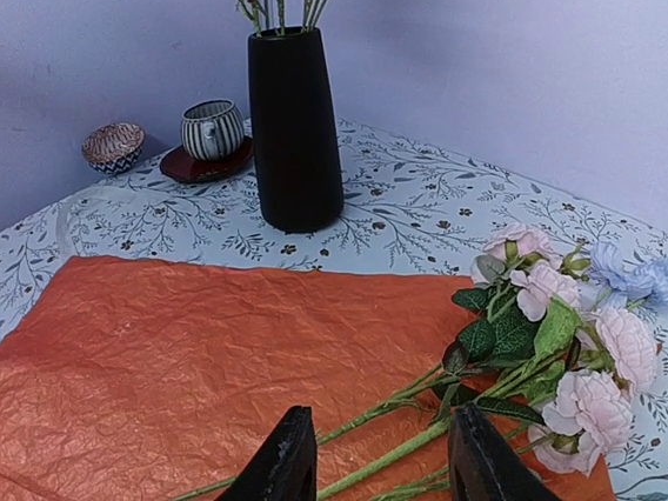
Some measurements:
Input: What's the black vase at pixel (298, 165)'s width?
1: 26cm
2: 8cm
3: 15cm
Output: 2
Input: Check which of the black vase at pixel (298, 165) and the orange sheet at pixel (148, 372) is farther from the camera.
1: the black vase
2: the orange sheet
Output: 1
